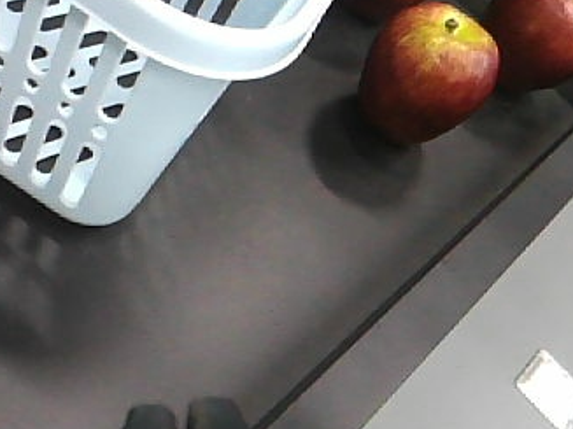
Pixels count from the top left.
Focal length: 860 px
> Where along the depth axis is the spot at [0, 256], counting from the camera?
About 0.369 meters from the camera.
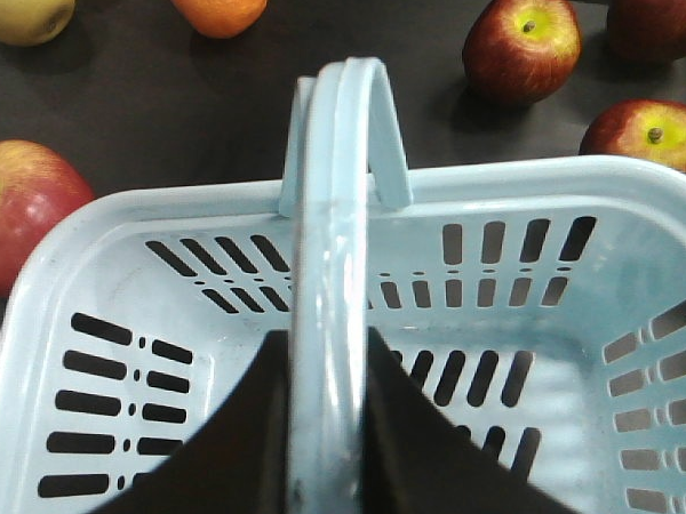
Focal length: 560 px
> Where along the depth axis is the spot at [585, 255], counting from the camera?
About 0.244 meters from the camera.
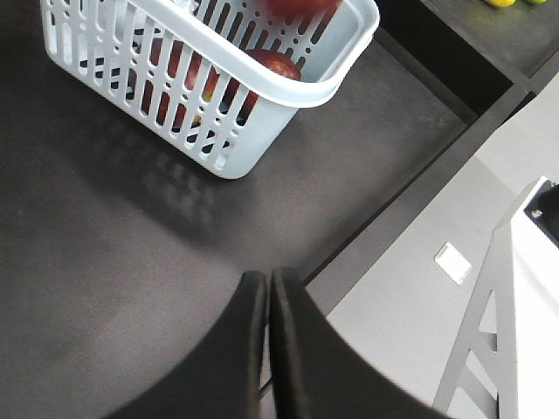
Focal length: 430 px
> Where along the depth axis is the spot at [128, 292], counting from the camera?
About 0.318 meters from the camera.
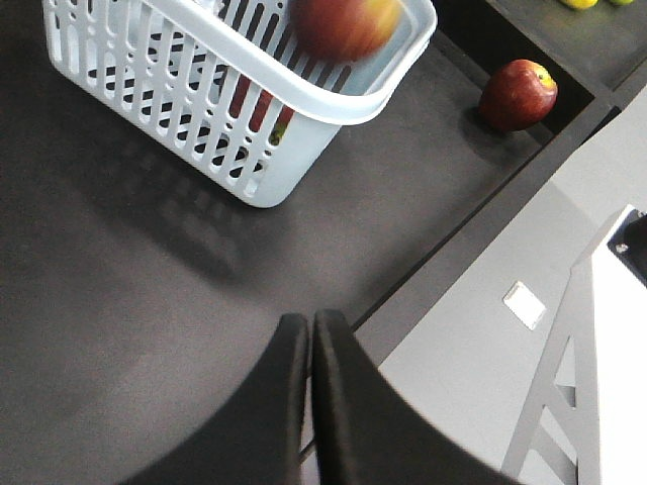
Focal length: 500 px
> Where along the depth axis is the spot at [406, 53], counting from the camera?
About 0.357 meters from the camera.
